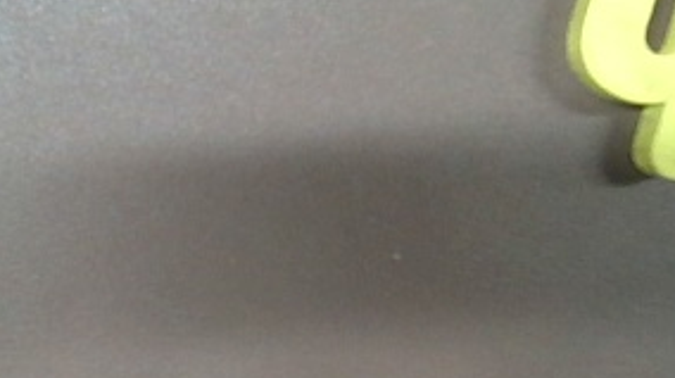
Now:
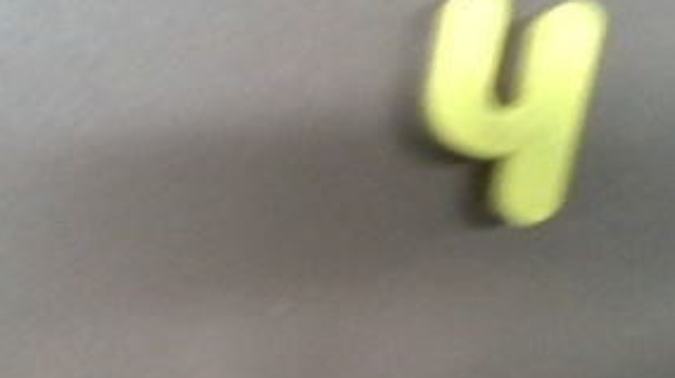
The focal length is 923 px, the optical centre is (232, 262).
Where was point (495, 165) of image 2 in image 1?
[643, 114]
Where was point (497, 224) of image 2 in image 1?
[641, 179]
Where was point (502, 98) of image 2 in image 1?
[656, 43]
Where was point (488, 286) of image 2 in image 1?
[621, 250]
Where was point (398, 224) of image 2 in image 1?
[528, 176]
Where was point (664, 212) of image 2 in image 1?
out of view
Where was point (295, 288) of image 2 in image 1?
[412, 239]
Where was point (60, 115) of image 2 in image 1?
[176, 35]
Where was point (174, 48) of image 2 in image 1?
out of view
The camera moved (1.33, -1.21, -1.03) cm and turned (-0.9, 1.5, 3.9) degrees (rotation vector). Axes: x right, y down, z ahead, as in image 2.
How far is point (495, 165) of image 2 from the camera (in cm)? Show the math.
Match in image 1: (643, 114)
Lens distortion: small
Corrected for the turn = (643, 114) rotated by (0.9, -1.5, -3.9) degrees = (604, 74)
Parallax in x = 604 - 495 = 109 px
Pixels from centre = 604 - 232 = 372 px
Depth = (focal length * move right - pixels from centre * move ahead) / parallax = (923 * 1.33 - 372 * (-1.03)) / 109 = (1227.59 - (-383.16)) / 109 = 1610.75 / 109 = 14.8 cm
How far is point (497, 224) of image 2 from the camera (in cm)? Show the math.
Match in image 1: (641, 179)
Lens distortion: small
Corrected for the turn = (641, 179) rotated by (0.9, -1.5, -3.9) degrees = (606, 139)
Parallax in x = 606 - 497 = 109 px
Pixels from centre = 606 - 232 = 374 px
Depth = (focal length * move right - pixels from centre * move ahead) / parallax = (923 * 1.33 - 374 * (-1.03)) / 109 = (1227.59 - (-385.22)) / 109 = 1612.81 / 109 = 14.8 cm
